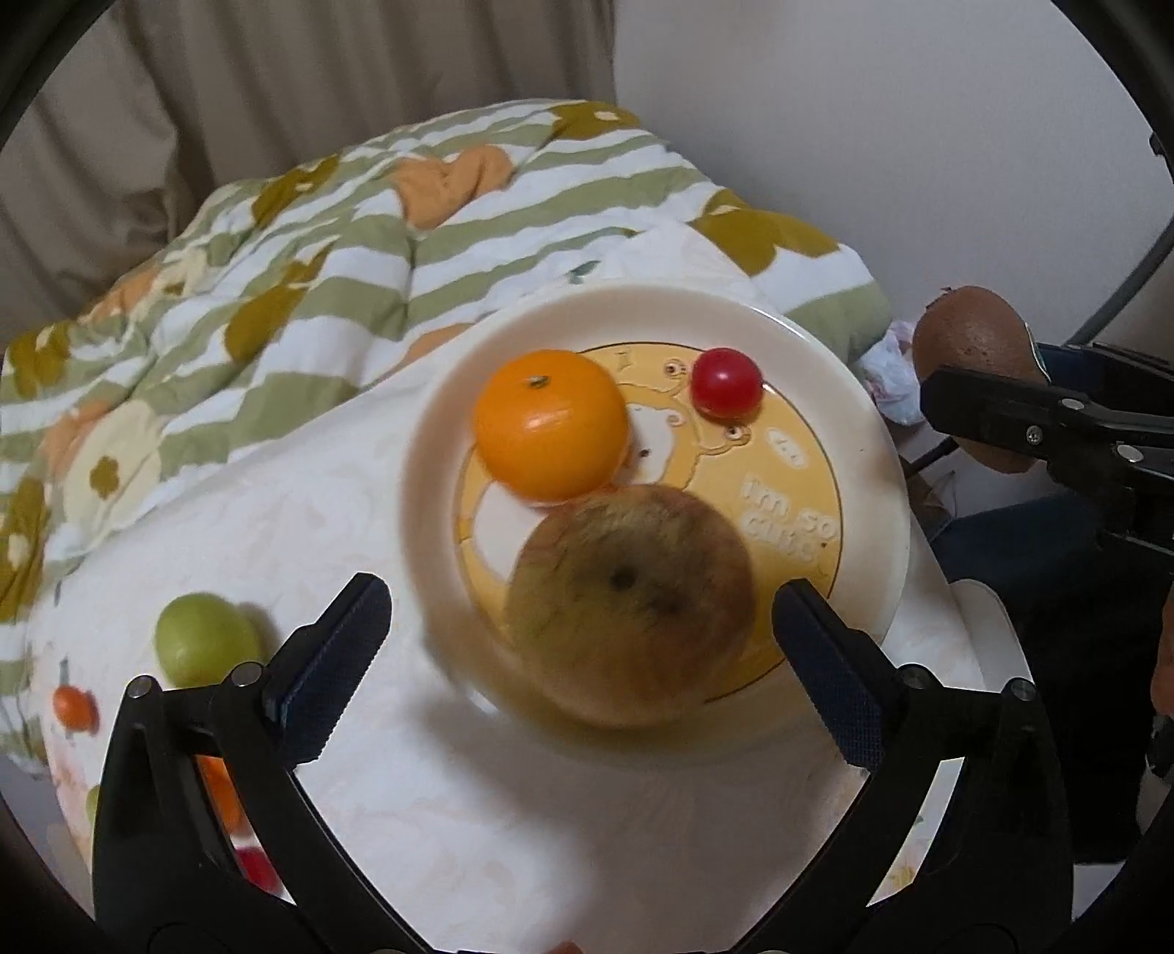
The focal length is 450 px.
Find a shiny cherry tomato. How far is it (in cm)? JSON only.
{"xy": [727, 382], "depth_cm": 17.6}
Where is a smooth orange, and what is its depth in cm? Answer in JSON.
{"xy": [551, 424], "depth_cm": 14.4}
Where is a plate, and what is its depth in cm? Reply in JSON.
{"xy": [874, 456], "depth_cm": 15.7}
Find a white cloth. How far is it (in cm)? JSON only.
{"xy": [456, 793], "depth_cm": 13.0}
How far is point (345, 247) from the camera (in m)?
0.490
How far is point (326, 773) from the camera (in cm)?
12.9
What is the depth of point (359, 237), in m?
0.503
